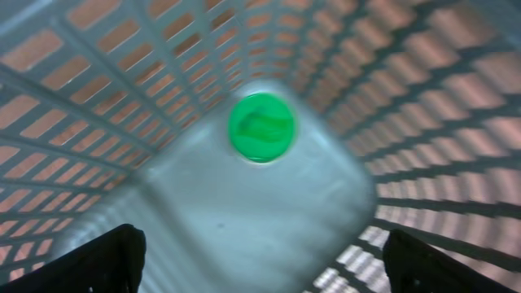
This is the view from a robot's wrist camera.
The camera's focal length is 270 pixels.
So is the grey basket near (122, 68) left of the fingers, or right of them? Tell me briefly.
Left!

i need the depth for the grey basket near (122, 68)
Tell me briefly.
Around 18.5 cm.

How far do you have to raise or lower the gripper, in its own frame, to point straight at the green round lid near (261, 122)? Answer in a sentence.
Move 2.1 cm down.

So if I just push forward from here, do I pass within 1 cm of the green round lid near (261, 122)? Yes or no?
no

